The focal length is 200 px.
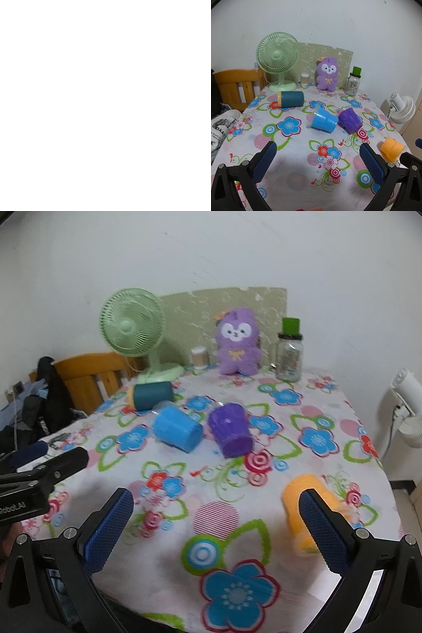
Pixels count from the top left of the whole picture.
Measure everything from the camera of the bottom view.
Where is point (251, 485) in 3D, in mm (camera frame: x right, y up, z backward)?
(59, -92, -276)

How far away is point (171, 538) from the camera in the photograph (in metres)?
0.218

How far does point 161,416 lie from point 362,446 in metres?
0.382

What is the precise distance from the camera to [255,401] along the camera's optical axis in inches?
18.54

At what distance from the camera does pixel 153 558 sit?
0.638 ft

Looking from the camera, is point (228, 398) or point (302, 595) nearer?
point (302, 595)

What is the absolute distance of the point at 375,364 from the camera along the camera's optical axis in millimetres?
546

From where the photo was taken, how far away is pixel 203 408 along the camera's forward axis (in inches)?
18.49

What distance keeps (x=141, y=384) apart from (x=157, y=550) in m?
0.392

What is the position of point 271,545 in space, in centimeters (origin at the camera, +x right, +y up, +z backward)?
(7.1, -14.5, -19.6)

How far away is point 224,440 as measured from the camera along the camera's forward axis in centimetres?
30.2

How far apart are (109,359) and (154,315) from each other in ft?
1.296

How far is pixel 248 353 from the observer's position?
57.7 centimetres

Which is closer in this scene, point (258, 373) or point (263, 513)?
point (263, 513)

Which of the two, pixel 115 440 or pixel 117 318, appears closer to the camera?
pixel 115 440

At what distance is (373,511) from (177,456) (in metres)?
0.335

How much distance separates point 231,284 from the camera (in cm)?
54.5

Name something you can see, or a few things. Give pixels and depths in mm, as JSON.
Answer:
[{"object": "orange cup", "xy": [293, 496], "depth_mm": 202}]
